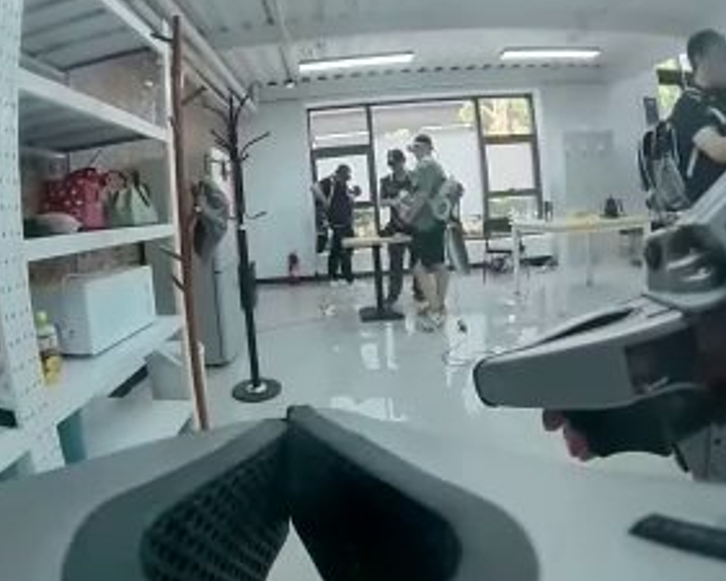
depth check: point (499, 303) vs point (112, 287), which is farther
point (499, 303)
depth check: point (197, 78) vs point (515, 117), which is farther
point (515, 117)
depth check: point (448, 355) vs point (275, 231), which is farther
point (275, 231)
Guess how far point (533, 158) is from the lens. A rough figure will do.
5.0 m
